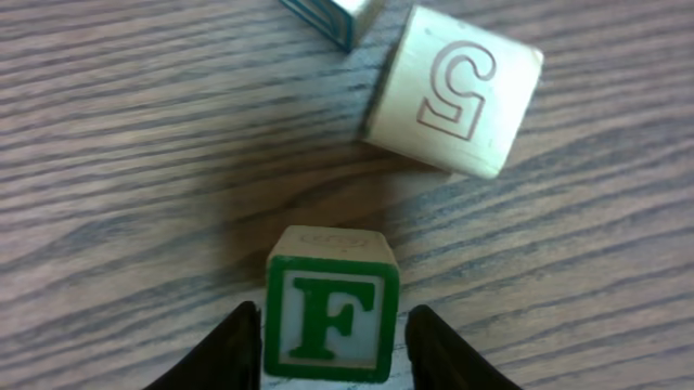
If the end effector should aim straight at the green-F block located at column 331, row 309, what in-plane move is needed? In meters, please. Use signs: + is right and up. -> (-0.003, 0.014)
